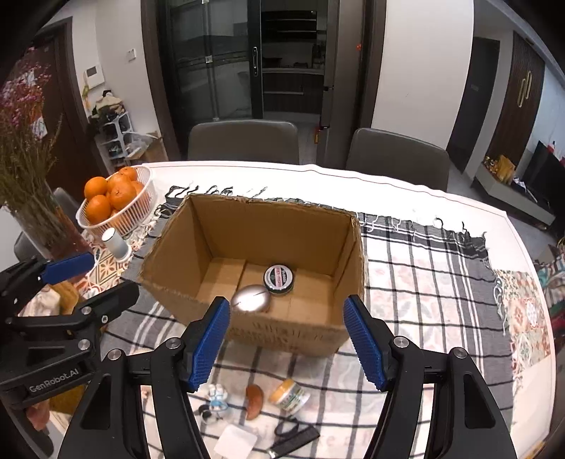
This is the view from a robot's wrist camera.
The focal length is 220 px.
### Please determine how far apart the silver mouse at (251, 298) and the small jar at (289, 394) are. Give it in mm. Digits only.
148

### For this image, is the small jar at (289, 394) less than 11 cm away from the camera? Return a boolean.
False

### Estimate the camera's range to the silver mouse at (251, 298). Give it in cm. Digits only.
31.3

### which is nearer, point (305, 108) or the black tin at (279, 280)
black tin at (279, 280)

